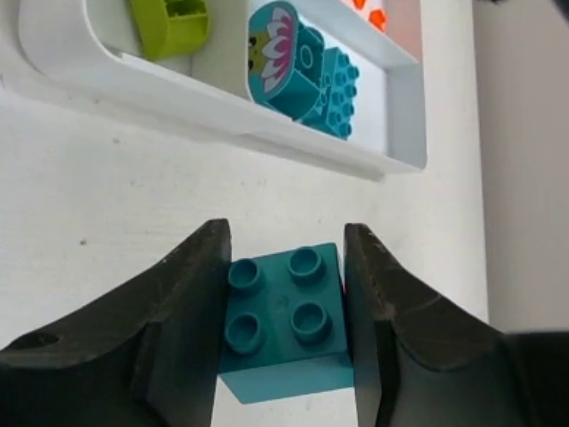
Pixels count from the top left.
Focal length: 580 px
Weighing the teal lego at (x=286, y=319) against point (x=84, y=153) for camera distance, the nearer is the teal lego at (x=286, y=319).
For point (x=34, y=172) versus point (x=291, y=314), closer to the camera is point (x=291, y=314).
The distance between the camera and the white tray at (x=66, y=62) comes out to 0.222 metres.
Point (x=362, y=347) is at a depth of 0.111 metres.
